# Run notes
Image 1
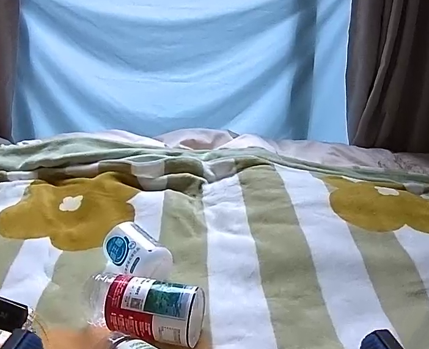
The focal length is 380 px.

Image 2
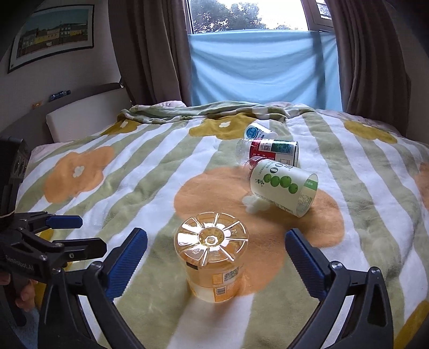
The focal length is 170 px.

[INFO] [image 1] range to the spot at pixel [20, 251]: 48.3 cm
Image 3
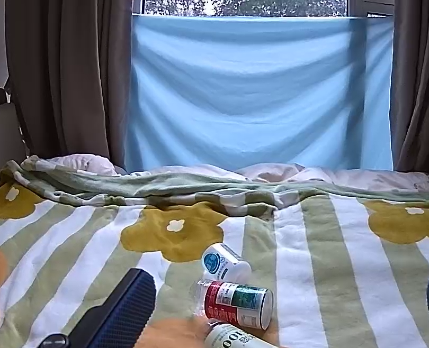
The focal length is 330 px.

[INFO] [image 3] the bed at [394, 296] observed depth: 45.3 cm
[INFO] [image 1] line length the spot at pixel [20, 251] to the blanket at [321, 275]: 42.0 cm
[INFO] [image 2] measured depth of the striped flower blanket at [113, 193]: 32.8 cm
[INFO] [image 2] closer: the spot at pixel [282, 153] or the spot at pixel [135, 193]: the spot at pixel [282, 153]
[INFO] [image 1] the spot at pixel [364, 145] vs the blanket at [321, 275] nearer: the blanket at [321, 275]
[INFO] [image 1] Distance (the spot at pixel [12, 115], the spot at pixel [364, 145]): 108.3 cm
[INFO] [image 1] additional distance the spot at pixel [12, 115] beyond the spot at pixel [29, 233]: 54.9 cm
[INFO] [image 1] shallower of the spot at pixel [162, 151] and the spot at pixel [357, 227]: the spot at pixel [357, 227]
